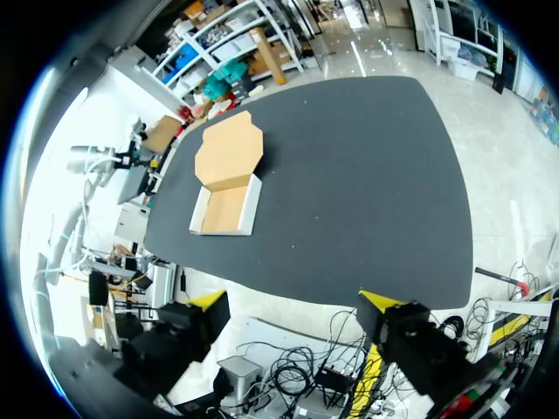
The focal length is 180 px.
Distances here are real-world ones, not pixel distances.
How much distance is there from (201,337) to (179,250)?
574mm

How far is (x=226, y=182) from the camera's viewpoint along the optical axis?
0.467m

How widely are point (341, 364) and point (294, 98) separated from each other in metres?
1.257

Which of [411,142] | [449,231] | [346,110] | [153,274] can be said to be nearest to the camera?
[449,231]

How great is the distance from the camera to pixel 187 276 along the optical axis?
155.1cm

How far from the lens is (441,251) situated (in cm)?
24.4

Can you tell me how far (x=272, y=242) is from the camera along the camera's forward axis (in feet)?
1.278

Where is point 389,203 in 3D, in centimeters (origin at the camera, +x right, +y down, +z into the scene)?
(18.4, -3.8, 31.3)

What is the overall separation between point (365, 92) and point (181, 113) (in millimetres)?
3759

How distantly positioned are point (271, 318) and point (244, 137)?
1070mm

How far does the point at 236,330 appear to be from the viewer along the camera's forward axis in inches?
45.74

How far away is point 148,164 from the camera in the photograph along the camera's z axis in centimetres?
50.3

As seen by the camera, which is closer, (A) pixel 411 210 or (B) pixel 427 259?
(B) pixel 427 259

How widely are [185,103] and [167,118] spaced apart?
2310 millimetres

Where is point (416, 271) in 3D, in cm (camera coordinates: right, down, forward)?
(21.4, 8.3, 25.7)

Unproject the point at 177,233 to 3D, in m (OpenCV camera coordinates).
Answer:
(-0.410, 0.034, 0.563)

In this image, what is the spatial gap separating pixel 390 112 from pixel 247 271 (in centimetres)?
54.2

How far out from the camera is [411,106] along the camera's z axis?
347 millimetres

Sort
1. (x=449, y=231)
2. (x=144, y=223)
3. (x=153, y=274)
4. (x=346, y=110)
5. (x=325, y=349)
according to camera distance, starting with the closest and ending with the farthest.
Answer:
1. (x=449, y=231)
2. (x=346, y=110)
3. (x=325, y=349)
4. (x=153, y=274)
5. (x=144, y=223)

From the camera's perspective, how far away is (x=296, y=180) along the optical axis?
41.5cm

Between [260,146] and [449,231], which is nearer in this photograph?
[449,231]

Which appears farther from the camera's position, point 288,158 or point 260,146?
point 288,158

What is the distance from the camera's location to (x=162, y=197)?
0.726m
